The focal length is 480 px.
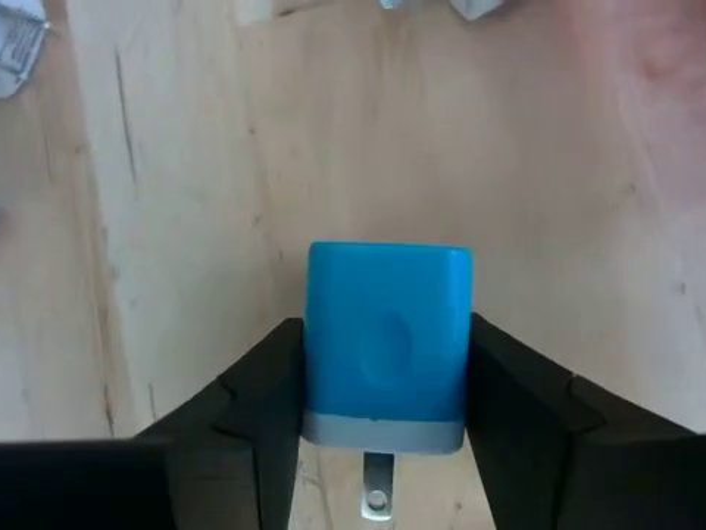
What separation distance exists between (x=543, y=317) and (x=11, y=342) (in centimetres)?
14.2

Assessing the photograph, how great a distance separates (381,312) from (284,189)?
0.167 feet

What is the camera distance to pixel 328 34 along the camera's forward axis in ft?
0.40

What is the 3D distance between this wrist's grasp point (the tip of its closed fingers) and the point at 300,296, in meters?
0.03

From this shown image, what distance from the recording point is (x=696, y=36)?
115 mm

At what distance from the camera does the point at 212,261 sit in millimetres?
126

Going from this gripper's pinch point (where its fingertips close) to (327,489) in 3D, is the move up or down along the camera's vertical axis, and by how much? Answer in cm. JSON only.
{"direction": "down", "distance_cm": 4.0}

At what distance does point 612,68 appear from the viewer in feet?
0.38

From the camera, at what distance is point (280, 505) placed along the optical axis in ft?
0.26

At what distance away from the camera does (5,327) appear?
12.9 centimetres

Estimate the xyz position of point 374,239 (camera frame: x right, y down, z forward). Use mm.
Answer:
(5, -7, 122)

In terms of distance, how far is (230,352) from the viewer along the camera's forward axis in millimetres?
126

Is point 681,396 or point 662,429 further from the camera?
point 681,396

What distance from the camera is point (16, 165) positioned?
12.9 cm

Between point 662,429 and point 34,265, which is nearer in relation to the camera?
point 662,429

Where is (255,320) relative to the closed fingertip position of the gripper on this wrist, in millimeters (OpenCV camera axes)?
(-34, -3, 16)

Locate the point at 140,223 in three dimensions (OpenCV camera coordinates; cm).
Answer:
(-5.7, -1.1, 12.7)

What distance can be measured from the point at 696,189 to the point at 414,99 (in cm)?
7.1

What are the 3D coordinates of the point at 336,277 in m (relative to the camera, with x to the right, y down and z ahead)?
(-0.003, 0.002, 0.089)

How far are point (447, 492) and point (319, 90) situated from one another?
107mm

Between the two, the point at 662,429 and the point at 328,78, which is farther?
the point at 328,78

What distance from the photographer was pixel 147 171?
0.416 ft

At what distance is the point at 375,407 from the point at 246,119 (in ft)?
0.26

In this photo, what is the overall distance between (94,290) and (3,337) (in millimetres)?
30

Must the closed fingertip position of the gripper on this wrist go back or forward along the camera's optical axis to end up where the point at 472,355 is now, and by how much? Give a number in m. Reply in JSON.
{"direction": "back", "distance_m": 0.020}
